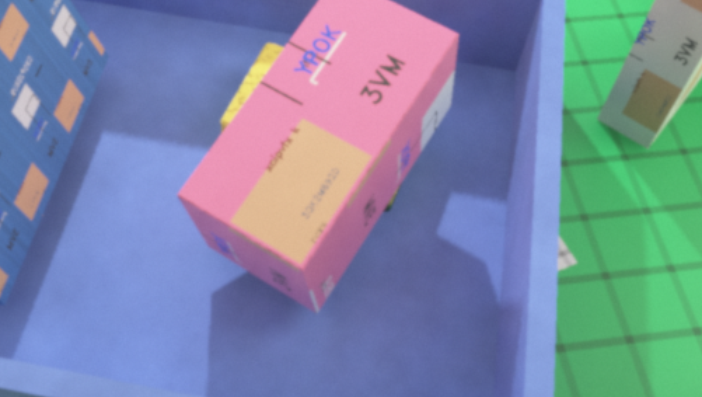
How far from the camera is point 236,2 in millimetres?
571

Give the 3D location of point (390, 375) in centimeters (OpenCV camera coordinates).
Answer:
(2.0, 9.0, 46.6)

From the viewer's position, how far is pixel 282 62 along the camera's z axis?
434mm

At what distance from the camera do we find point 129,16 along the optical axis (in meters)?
0.586

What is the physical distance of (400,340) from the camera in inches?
18.77

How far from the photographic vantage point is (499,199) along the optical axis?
0.530 meters

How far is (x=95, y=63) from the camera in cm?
52.5

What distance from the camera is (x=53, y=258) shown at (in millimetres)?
486

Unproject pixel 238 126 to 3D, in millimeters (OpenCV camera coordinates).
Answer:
(-53, -34, 422)

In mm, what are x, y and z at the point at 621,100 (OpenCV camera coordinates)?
(162, -59, 548)

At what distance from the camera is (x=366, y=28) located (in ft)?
1.438

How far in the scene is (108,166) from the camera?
0.521 meters
